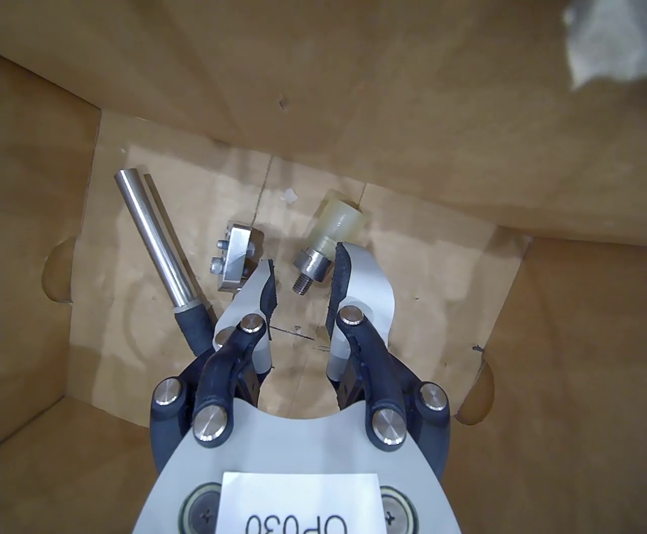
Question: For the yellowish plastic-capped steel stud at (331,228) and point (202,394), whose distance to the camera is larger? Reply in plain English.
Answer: Between point (202,394) and the yellowish plastic-capped steel stud at (331,228), the one that lies farther from the camera is the yellowish plastic-capped steel stud at (331,228).

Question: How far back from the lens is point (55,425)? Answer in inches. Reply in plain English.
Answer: Point (55,425) appears at a camera distance of 6.2 in.

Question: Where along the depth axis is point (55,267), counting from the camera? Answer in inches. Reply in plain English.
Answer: Point (55,267) lies at roughly 6.0 in from the camera.

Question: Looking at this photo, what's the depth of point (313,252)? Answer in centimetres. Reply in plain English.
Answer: In camera coordinates, point (313,252) has a depth of 14.2 cm.

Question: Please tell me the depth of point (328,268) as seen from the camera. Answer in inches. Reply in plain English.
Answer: The z-distance from the camera to point (328,268) is 5.8 in.

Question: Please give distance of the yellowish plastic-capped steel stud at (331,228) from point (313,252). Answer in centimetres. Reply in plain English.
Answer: Measured point to point, the yellowish plastic-capped steel stud at (331,228) and point (313,252) are 1.7 cm apart.

